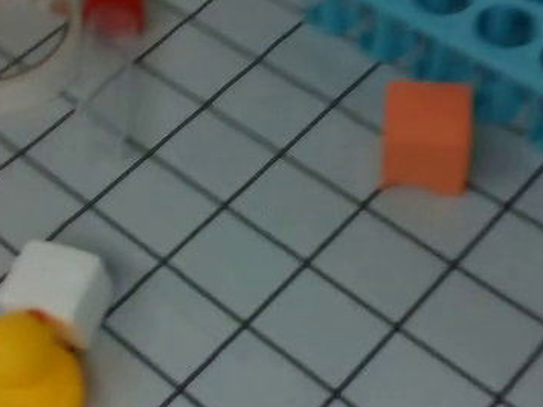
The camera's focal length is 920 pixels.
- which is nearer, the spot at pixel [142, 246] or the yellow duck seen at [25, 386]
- Should be the yellow duck seen at [25, 386].
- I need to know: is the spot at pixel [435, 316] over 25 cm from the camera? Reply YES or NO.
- YES
